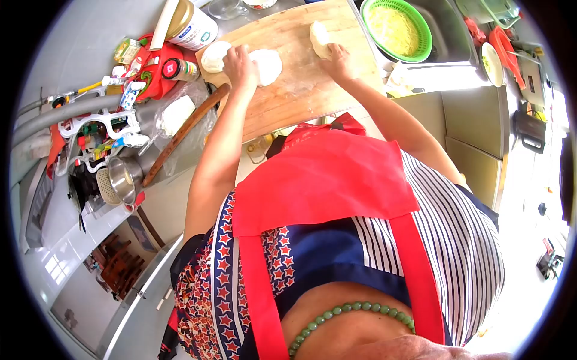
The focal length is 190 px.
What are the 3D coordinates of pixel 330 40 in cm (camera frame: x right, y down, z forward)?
(10.0, -37.3, 38.6)

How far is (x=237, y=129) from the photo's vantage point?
34.6 cm

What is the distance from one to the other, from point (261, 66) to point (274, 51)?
0.06 meters

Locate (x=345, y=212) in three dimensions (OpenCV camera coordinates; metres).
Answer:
(0.049, 0.031, 0.165)

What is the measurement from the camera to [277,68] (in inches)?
16.87

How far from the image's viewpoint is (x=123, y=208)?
163.0cm

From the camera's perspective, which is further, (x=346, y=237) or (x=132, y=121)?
(x=132, y=121)

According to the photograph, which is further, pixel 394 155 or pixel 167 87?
pixel 167 87

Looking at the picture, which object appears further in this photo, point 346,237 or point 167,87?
point 167,87

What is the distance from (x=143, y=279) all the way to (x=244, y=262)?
2056 mm

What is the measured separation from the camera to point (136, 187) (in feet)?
1.92

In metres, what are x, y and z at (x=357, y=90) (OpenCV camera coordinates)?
(0.144, -0.197, 0.359)

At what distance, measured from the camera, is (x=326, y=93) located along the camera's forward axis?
46.9 cm

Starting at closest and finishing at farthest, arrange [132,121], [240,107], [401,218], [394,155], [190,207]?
[401,218]
[394,155]
[190,207]
[240,107]
[132,121]

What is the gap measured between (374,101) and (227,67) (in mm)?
347

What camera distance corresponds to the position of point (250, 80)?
363mm

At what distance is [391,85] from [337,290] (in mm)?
550

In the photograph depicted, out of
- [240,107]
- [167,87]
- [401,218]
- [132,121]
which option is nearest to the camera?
[401,218]

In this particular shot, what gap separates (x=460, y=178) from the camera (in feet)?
0.64

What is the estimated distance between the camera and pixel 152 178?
24.36 inches

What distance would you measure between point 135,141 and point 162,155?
14.8cm

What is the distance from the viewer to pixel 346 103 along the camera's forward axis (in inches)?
18.92

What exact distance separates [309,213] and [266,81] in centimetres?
41.4
